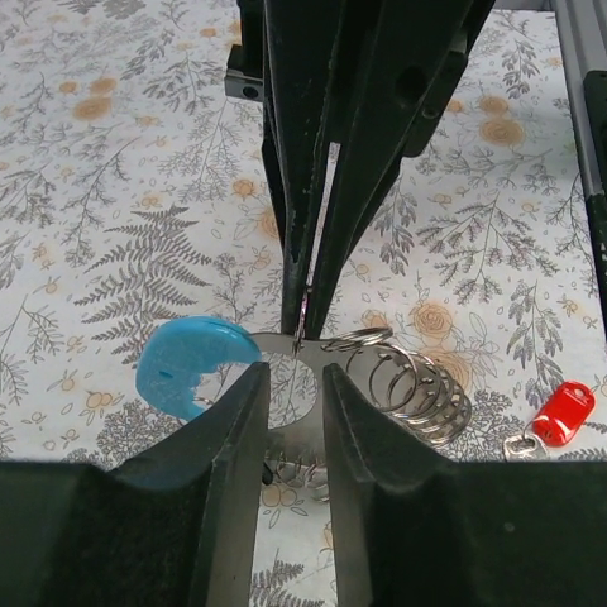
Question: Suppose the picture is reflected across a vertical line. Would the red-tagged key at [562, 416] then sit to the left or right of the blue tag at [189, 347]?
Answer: Left

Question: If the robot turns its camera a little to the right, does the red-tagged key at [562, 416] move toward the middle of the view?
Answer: Yes

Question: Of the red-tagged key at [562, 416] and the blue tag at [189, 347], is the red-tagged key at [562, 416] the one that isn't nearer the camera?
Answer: Yes

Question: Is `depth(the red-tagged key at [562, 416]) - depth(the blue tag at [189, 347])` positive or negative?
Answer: Positive

